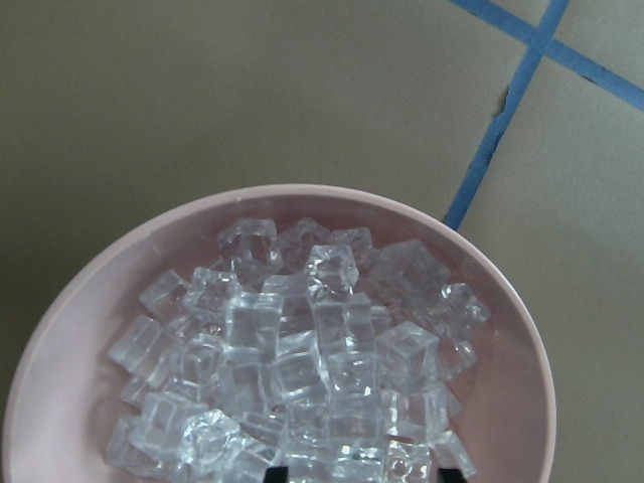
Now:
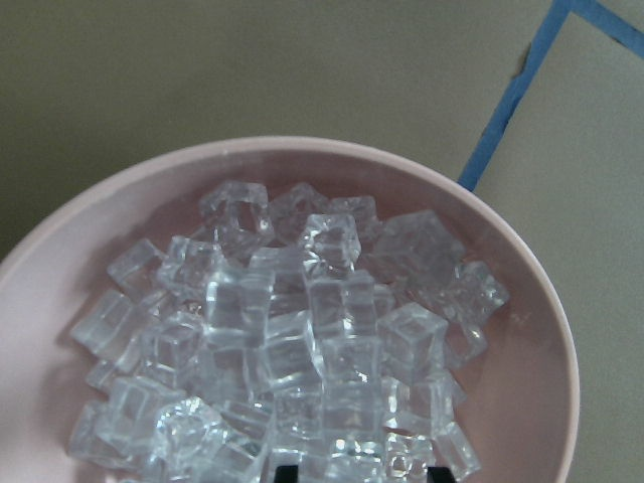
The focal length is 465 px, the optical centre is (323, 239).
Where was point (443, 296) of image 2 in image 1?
[432, 314]
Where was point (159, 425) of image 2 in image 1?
[186, 434]
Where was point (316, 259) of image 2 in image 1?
[319, 284]
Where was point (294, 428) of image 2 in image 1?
[304, 436]
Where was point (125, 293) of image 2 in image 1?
[154, 318]
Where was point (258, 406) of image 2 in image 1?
[272, 417]
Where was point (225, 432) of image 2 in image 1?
[244, 439]
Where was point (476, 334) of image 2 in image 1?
[467, 349]
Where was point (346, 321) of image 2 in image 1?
[348, 339]
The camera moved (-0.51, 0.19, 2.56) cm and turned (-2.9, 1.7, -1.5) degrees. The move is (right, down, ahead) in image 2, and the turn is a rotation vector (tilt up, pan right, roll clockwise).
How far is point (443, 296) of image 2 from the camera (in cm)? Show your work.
Same point in image 1: (432, 314)
Lens distortion: small
Corrected for the turn = (432, 314) rotated by (2.9, -1.7, 1.5) degrees = (415, 292)
Disparity in x = 415 - 443 = -28 px
Pixels from centre = 415 - 323 = 92 px
Depth = (focal length * move right - pixels from centre * move ahead) / disparity = (465 * (-0.51) - 92 * 2.56) / (-28) = (-237.15 - 235.52) / (-28) = -472.67 / (-28) = 16.9 cm
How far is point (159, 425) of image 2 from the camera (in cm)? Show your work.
Same point in image 1: (186, 434)
Lens distortion: small
Corrected for the turn = (186, 434) rotated by (2.9, -1.7, 1.5) degrees = (169, 405)
Disparity in y = 405 - 425 = -20 px
Pixels from centre = 405 - 239 = 166 px
Depth = (focal length * move down - pixels from centre * move ahead) / disparity = (465 * 0.19 - 166 * 2.56) / (-20) = (88.35 - 424.96) / (-20) = -336.61 / (-20) = 16.8 cm
